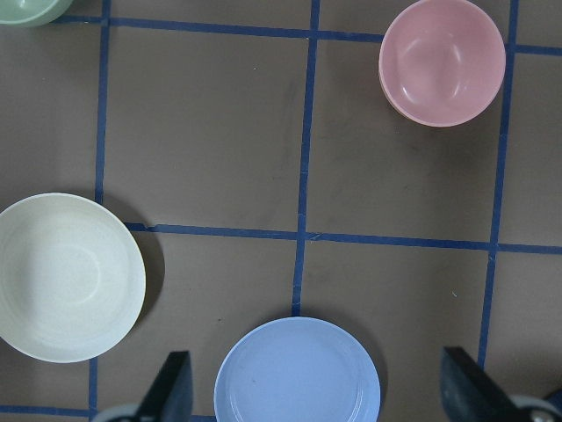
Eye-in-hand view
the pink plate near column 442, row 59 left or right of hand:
right
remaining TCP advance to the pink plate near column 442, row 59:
34 centimeters
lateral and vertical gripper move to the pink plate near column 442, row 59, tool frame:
right 17 centimeters, up 20 centimeters
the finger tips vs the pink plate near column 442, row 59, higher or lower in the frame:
lower
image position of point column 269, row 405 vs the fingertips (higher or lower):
lower
